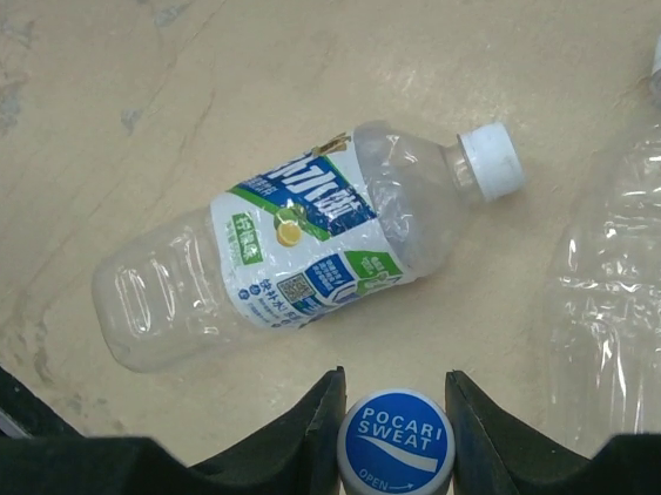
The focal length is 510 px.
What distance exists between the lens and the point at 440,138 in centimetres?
25.6

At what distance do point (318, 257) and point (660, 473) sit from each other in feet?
0.574

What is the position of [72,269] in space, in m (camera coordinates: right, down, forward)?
(-0.161, 0.014, 0.346)

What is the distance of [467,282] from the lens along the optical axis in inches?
9.37

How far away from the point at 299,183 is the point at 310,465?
0.146 metres

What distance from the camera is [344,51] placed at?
0.289 meters

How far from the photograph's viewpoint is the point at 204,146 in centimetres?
31.8

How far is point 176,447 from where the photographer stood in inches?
11.52

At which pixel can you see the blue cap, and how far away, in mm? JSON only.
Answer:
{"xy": [395, 449], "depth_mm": 106}

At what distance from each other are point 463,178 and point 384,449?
0.128 m

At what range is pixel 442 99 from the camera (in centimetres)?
25.9

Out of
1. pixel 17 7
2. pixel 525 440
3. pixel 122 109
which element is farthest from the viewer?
pixel 17 7

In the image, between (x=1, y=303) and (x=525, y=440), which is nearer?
(x=525, y=440)

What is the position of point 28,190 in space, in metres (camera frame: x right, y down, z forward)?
(-0.200, -0.038, 0.374)

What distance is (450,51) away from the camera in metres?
0.262

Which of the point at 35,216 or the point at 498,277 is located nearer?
the point at 498,277

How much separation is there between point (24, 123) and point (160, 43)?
11.9 cm

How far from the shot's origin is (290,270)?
0.680ft
